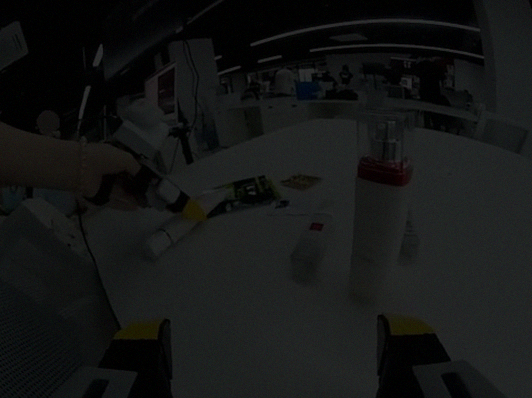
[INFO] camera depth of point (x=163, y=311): 0.212 metres
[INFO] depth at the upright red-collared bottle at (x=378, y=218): 0.146 metres
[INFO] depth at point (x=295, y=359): 0.149 metres
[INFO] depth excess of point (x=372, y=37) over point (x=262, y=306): 4.047 metres
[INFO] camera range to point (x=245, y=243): 0.300 metres
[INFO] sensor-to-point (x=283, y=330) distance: 0.177 metres
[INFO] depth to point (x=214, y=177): 0.561 metres
